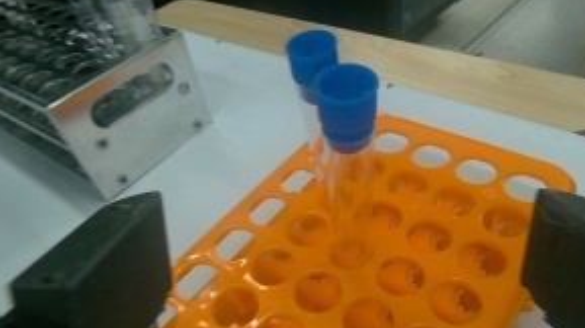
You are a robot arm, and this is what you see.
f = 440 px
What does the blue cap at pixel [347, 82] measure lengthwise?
23 millimetres
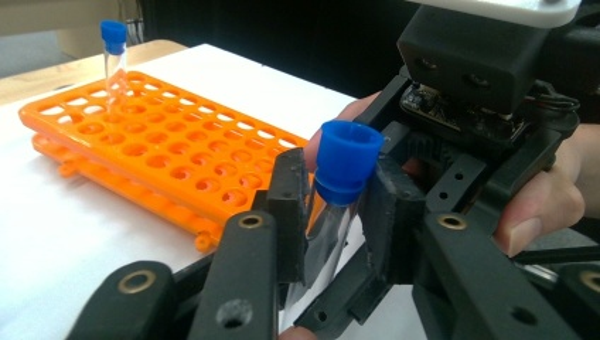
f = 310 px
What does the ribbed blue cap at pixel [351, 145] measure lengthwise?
25 millimetres
